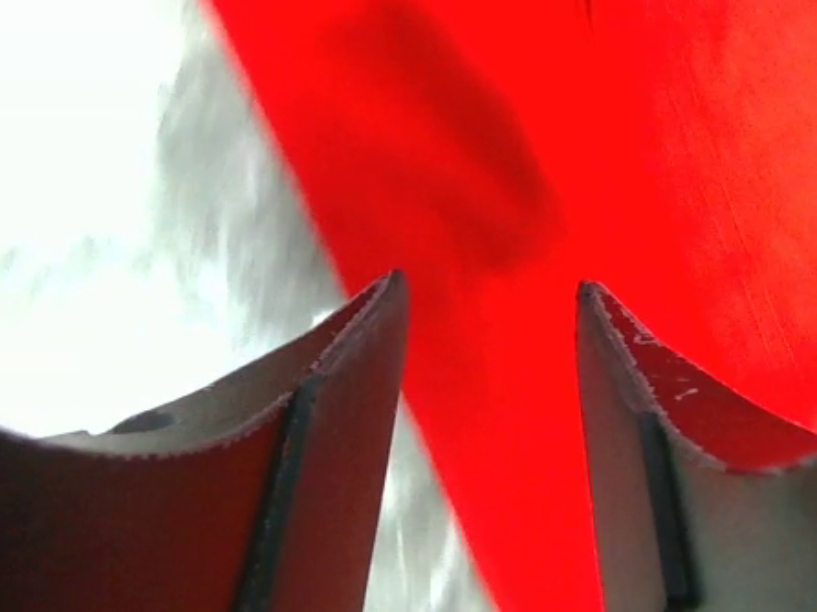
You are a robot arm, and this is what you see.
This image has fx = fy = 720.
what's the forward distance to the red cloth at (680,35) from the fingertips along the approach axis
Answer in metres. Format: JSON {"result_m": 0.076}
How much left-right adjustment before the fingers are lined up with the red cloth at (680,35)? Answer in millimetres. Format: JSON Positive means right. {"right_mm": 48}
